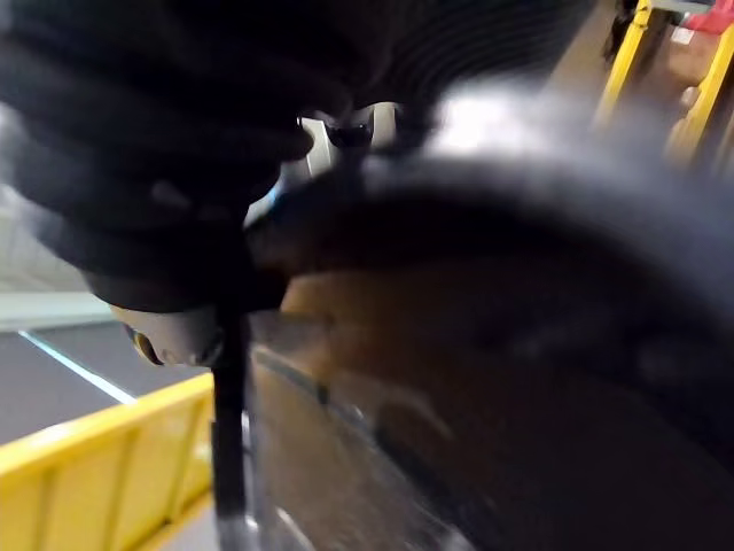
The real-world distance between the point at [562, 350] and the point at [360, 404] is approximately 45 millimetres.
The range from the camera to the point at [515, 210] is 76 millimetres.
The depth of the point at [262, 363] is 84 millimetres.
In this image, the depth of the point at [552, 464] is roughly 66 millimetres.
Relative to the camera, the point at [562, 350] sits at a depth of 75 millimetres.
